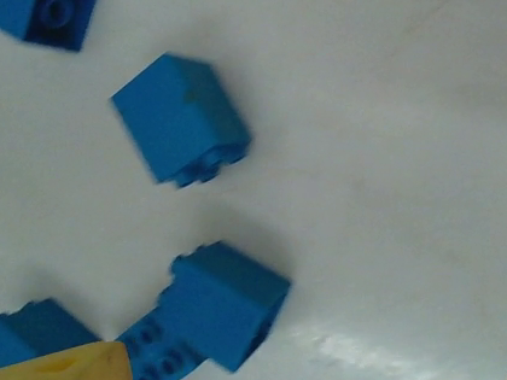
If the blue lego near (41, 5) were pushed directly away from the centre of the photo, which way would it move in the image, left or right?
Left

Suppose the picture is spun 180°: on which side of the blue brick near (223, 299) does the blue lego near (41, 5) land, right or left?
Right

